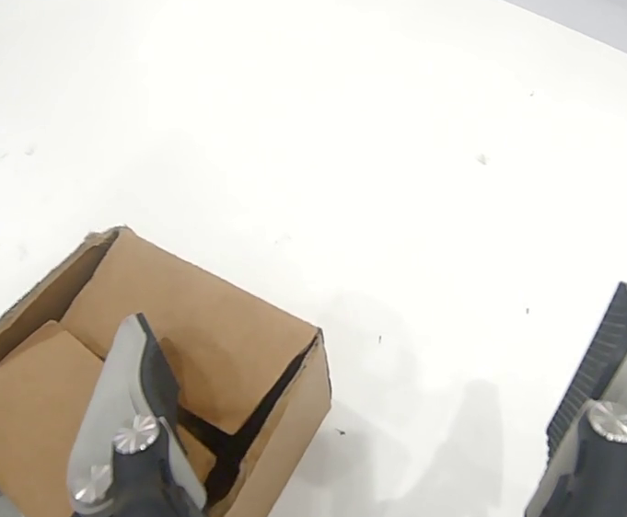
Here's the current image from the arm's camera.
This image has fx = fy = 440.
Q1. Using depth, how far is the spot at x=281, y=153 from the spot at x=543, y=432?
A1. It's about 0.213 metres.

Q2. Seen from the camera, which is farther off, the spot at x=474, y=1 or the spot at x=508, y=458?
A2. That's the spot at x=474, y=1.

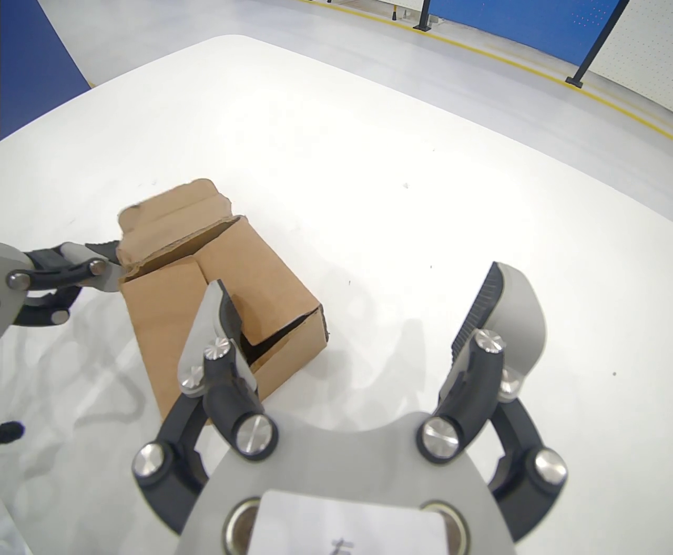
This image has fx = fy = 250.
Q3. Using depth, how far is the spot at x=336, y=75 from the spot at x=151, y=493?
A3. It's about 0.522 metres.

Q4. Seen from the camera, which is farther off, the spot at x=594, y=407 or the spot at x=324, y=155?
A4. That's the spot at x=324, y=155.

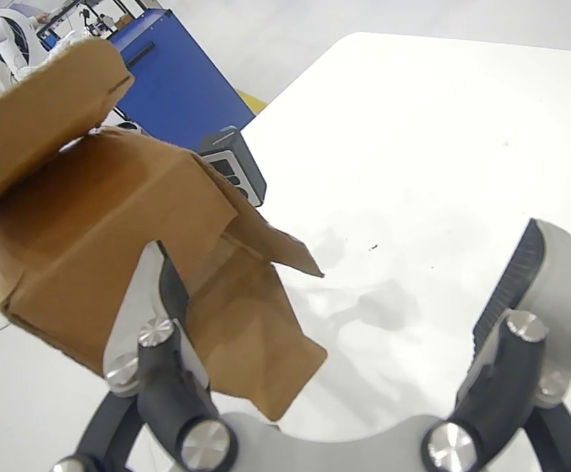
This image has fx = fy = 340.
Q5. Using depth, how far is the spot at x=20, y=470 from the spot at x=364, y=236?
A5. It's about 2.099 metres.

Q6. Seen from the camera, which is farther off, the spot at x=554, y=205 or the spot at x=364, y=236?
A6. That's the spot at x=364, y=236.

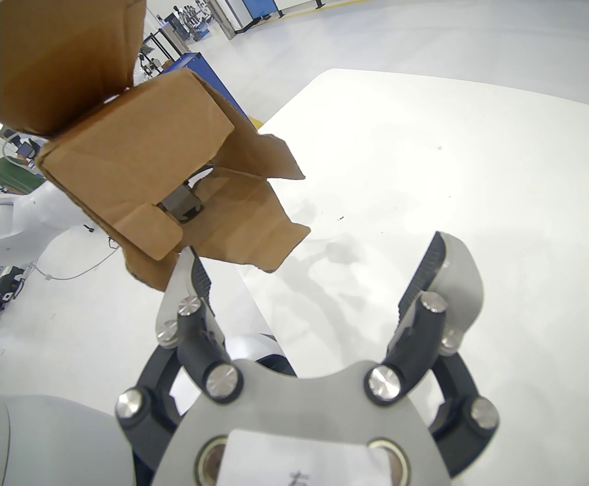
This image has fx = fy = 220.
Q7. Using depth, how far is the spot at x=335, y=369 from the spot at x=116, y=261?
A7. It's about 2.691 metres.

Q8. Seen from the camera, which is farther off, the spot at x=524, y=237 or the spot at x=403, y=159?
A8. That's the spot at x=403, y=159.

